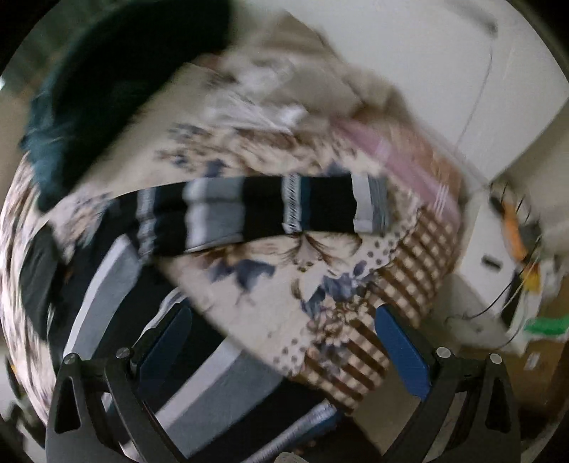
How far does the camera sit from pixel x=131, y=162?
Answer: Roughly 40.2 centimeters
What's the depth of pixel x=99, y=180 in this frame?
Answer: Roughly 40.2 centimeters
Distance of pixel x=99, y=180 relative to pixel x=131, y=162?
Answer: Roughly 12.1 centimeters
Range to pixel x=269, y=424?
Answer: Roughly 29.6 centimeters
